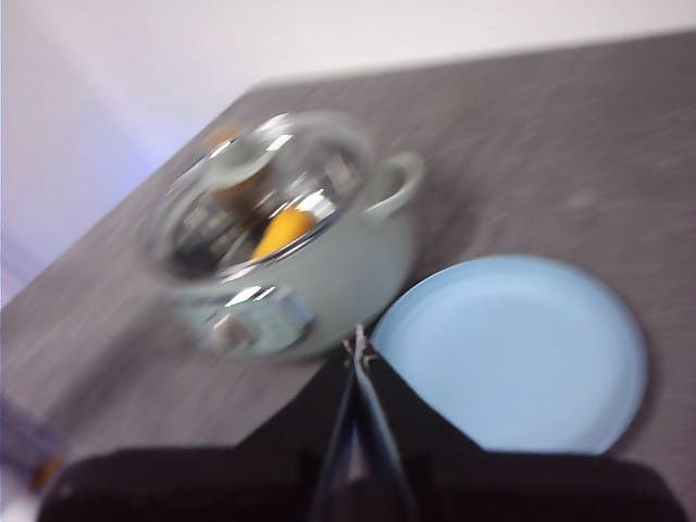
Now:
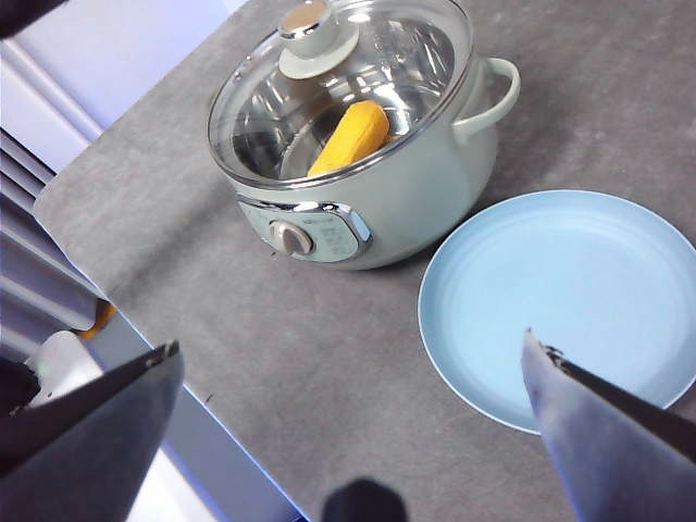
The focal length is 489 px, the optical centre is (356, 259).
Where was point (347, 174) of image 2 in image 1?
[280, 257]
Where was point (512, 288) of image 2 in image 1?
[449, 353]
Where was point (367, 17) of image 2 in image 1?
[288, 136]
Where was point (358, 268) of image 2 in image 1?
[300, 357]
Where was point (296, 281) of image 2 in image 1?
[241, 383]
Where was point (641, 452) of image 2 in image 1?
on the gripper
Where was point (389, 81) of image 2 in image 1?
[314, 189]
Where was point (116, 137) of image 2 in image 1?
[50, 280]
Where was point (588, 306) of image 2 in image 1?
[519, 356]
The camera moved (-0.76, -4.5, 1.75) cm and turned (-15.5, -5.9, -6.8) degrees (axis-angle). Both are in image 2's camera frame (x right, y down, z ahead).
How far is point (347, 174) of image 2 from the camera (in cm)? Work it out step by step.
Match in image 1: (280, 257)
Lens distortion: small
Without the rotation = (280, 257) rotated by (15.5, 5.9, 6.8) degrees = (338, 116)
Parallax in y = 116 - 174 = -58 px
Pixels from centre = 116 - 259 = -143 px
Depth = (focal length × move down - pixels from centre × move ahead) / parallax = (489 × (-4.5) - (-143) × 1.75) / (-58) = (-2200.5 - (-250.25)) / (-58) = -1950.25 / (-58) = 33.6 cm
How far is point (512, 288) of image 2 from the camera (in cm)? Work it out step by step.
Match in image 1: (449, 353)
Lens distortion: small
Without the rotation = (449, 353) rotated by (15.5, 5.9, 6.8) degrees = (496, 234)
Parallax in y = 234 - 288 = -54 px
Pixels from centre = 234 - 259 = -25 px
Depth = (focal length × move down - pixels from centre × move ahead) / parallax = (489 × (-4.5) - (-25) × 1.75) / (-54) = (-2200.5 - (-43.75)) / (-54) = -2156.75 / (-54) = 39.9 cm
